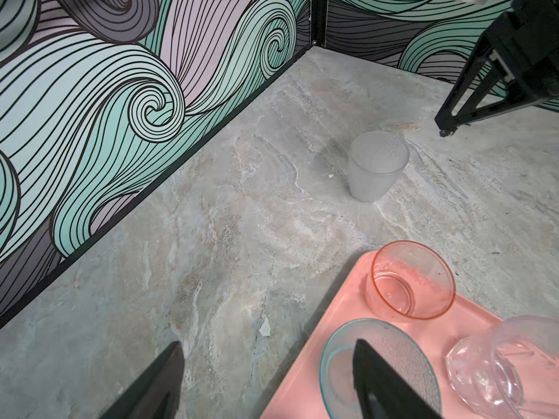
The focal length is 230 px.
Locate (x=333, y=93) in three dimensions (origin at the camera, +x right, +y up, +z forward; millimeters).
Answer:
(116, 235, 521)

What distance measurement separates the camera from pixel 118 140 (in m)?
0.393

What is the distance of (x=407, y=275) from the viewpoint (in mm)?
304

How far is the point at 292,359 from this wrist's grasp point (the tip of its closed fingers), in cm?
22.3

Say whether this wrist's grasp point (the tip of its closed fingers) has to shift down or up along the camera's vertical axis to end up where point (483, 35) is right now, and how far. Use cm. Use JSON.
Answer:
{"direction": "up", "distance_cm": 18.4}

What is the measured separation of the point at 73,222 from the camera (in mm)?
387

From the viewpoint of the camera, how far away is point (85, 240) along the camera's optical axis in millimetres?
415

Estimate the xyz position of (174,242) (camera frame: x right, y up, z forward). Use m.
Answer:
(-0.172, -0.050, 0.377)

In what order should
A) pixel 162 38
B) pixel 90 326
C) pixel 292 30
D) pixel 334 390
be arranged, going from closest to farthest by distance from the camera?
pixel 334 390 → pixel 90 326 → pixel 162 38 → pixel 292 30

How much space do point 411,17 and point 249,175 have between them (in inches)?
19.27

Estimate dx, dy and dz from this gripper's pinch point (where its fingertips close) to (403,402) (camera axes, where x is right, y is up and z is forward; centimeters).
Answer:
(3.8, 0.3, -3.0)

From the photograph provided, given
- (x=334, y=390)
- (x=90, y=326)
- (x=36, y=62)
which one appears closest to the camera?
(x=334, y=390)

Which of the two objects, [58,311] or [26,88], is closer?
[26,88]

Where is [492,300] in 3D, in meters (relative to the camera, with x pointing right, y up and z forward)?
(0.258, -0.104, 0.297)

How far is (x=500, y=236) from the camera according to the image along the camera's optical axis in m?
0.334

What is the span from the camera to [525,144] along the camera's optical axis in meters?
0.405

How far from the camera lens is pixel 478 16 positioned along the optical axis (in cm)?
47.9

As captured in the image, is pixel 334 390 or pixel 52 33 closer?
pixel 334 390

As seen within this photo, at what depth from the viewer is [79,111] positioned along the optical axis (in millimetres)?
335

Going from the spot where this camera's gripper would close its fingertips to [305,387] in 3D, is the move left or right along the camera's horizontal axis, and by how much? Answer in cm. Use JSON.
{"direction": "right", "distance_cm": 3.3}

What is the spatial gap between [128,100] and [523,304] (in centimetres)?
61.2

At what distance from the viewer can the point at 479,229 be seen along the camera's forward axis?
34.2 cm

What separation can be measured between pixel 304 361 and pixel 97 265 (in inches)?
13.65

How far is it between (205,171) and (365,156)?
0.939 ft

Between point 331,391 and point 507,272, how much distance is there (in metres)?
0.293

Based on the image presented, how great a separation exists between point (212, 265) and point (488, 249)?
38.3cm

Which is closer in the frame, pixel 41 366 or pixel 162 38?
pixel 41 366
